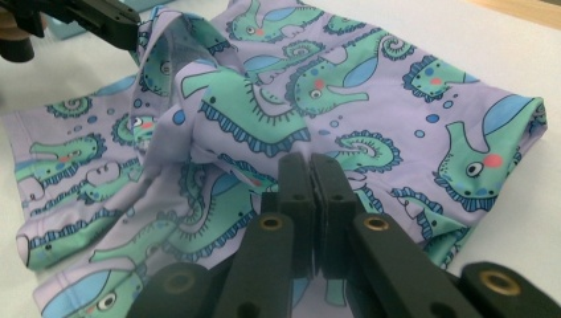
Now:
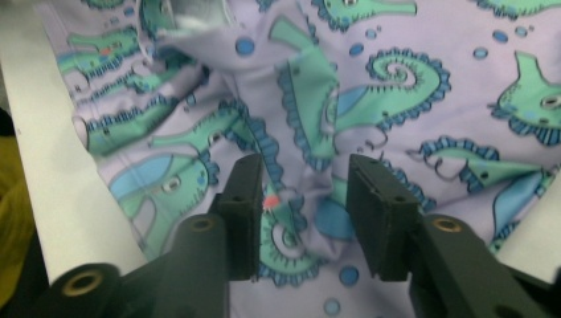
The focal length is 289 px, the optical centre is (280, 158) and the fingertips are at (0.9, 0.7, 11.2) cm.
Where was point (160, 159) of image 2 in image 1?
[98, 275]
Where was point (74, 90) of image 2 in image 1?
[29, 199]
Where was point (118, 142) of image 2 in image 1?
[59, 255]
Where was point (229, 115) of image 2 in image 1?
[166, 227]
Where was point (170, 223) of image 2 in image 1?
out of view
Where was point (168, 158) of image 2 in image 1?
[106, 273]
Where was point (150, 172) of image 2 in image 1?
[86, 291]
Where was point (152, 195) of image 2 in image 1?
[86, 315]
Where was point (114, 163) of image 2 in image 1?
[51, 285]
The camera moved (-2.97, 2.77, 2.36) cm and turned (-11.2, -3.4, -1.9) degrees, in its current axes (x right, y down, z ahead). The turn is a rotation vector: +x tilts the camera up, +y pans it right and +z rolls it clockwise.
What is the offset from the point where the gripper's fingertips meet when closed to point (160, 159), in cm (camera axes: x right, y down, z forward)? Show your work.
Same point in image 1: (98, 275)
Lens distortion: small
Without the rotation = (98, 275) rotated by (11.2, 3.4, 1.9) degrees = (127, 205)
Shift in y = 205 - 159 = 46 px
Pixels from centre = 205 - 158 = 47 px
Depth = (focal length * move down - pixels from centre * move ahead) / shift = (289 * 2.77 - 47 * 2.36) / 46 = (800.53 - 110.92) / 46 = 689.61 / 46 = 15.0 cm
Right of the camera = (x - centre x) * depth / focal length = (160 - 280) * 15.0 / 289 = -6.2 cm
Down from the camera = (y - centre y) * depth / focal length = (159 - 158) * 15.0 / 289 = 0.1 cm
From the fingertips = (right, down, depth) - fingertips = (-6.2, 0.1, 15.0) - (0.9, 0.7, 11.2) = (-7.1, -0.6, 3.8) cm
If I closed now, would that point be between the fingertips? no
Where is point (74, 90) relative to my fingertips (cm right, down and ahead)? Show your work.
Same point in image 1: (29, 199)
Lens distortion: small
Without the rotation = (29, 199) rotated by (11.2, 3.4, 1.9) degrees = (59, 134)
Shift in y = 134 - 90 = 44 px
Pixels from centre = 134 - 158 = -24 px
Depth = (focal length * move down - pixels from centre * move ahead) / shift = (289 * 2.77 - (-24) * 2.36) / 44 = (800.53 - (-56.64)) / 44 = 857.17 / 44 = 19.5 cm
Right of the camera = (x - centre x) * depth / focal length = (74 - 280) * 19.5 / 289 = -13.9 cm
Down from the camera = (y - centre y) * depth / focal length = (90 - 158) * 19.5 / 289 = -4.6 cm
From the fingertips = (right, down, depth) - fingertips = (-13.9, -4.6, 19.5) - (0.9, 0.7, 11.2) = (-14.8, -5.3, 8.3) cm
If I closed now, would that point be between the fingertips? no
